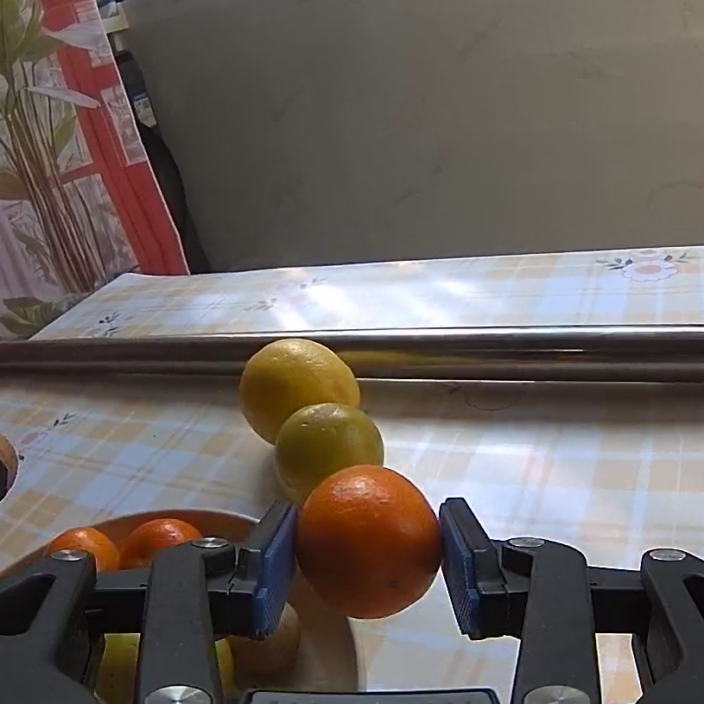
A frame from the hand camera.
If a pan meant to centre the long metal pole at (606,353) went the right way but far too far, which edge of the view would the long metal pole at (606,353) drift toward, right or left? left
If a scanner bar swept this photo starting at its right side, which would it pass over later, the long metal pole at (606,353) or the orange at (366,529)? the orange
